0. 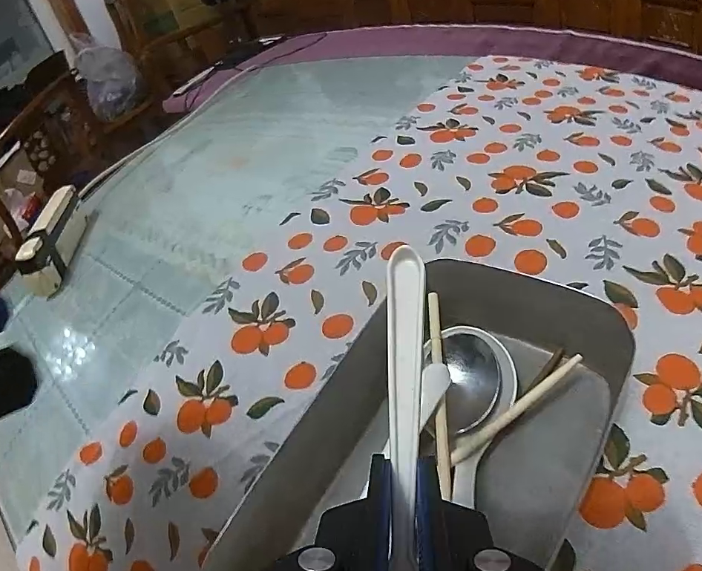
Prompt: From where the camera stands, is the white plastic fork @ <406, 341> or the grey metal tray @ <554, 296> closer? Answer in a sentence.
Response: Comparing how far the white plastic fork @ <406, 341> and the grey metal tray @ <554, 296> are from the camera, the nearer is the white plastic fork.

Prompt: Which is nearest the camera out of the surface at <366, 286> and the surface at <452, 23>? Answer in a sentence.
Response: The nearer to the camera, of the surface at <366, 286> and the surface at <452, 23>, is the surface at <366, 286>.

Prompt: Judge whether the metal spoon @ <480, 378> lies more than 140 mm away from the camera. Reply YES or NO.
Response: YES

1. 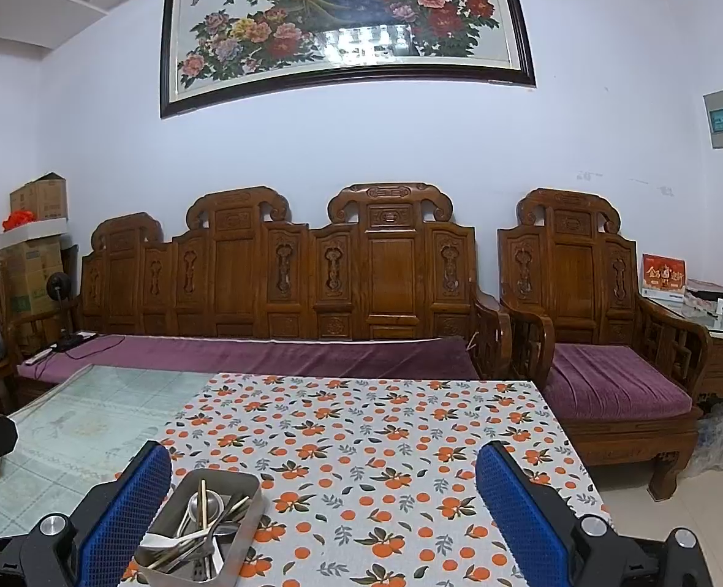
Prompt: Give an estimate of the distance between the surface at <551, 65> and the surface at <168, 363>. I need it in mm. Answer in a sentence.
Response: In the real scene, the surface at <551, 65> and the surface at <168, 363> are separated by 2145 mm, point to point.

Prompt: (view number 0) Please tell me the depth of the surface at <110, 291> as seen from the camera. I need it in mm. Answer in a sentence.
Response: The camera is separated from the surface at <110, 291> by 455 mm.

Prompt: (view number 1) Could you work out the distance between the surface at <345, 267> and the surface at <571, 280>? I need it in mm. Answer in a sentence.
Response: The vector from the surface at <345, 267> to the surface at <571, 280> has a length of 989 mm.

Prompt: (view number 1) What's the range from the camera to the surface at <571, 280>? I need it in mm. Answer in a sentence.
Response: Seen from the camera, the surface at <571, 280> lies at a depth of 1461 mm.

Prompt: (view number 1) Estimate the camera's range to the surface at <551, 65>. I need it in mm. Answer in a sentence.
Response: From where the picture was taken, the surface at <551, 65> is about 1368 mm away.

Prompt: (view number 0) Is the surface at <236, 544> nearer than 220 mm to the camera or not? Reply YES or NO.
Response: YES

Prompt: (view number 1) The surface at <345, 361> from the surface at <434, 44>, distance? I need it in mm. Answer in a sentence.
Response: The direct distance between the surface at <345, 361> and the surface at <434, 44> works out to 1434 mm.

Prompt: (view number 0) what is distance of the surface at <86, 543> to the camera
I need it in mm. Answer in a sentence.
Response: Measured from the camera, the surface at <86, 543> is 241 mm away.

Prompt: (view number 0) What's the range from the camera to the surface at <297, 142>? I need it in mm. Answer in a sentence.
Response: The distance from the camera to the surface at <297, 142> is 544 mm.

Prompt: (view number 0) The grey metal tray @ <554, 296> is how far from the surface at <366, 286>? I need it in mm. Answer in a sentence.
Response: From the surface at <366, 286> to the grey metal tray @ <554, 296> it is 144 mm.

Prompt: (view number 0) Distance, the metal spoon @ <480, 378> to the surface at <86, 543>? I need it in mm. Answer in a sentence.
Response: The segment joining the metal spoon @ <480, 378> and the surface at <86, 543> has a length of 282 mm.

